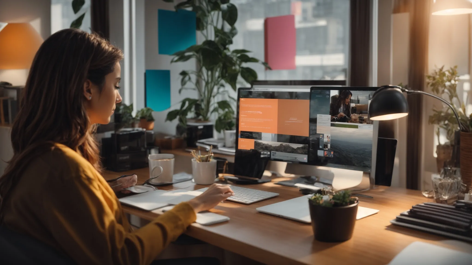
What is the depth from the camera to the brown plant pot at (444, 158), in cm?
176.6
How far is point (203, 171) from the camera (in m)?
1.785
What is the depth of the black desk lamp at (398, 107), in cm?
124.9
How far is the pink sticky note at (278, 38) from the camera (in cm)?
264.5
